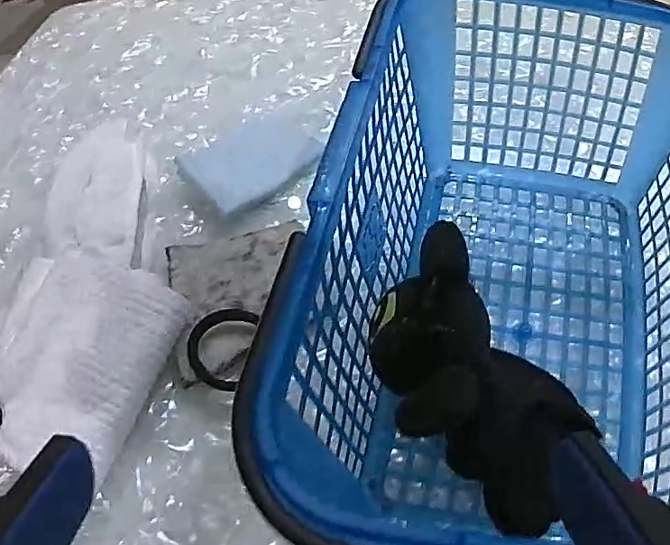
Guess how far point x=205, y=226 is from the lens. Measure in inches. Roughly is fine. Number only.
14

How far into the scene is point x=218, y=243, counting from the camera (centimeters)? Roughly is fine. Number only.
33

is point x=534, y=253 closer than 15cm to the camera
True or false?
False

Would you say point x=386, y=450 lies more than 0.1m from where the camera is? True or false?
True

